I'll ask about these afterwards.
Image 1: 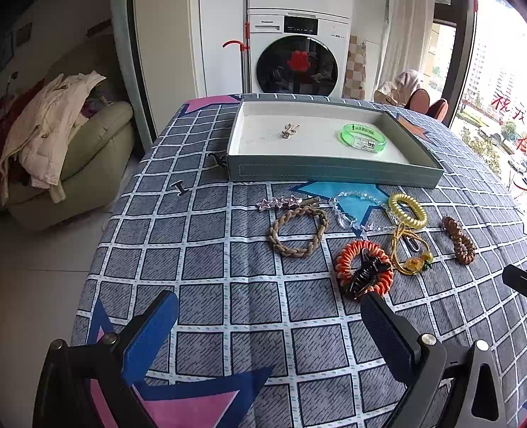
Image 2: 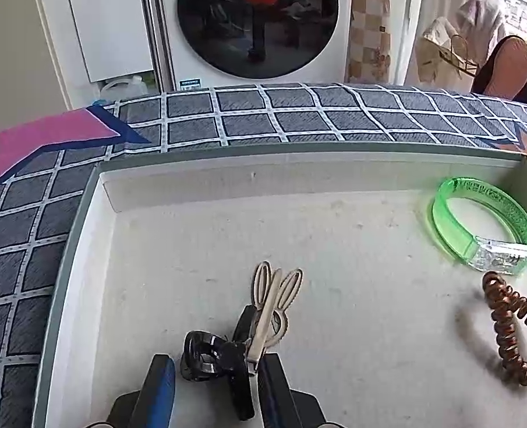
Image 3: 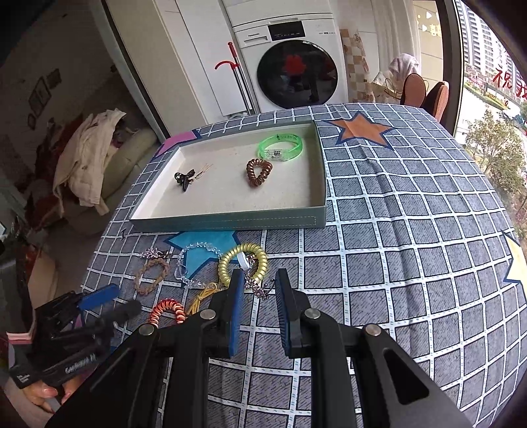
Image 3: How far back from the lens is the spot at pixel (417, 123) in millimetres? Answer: 304
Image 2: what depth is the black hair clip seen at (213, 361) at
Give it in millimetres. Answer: 118
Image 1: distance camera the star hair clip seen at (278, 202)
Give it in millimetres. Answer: 216
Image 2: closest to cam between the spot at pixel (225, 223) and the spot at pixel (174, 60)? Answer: spot at pixel (225, 223)
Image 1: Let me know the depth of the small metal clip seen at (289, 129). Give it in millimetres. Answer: 329
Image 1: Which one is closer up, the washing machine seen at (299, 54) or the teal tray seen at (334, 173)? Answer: teal tray
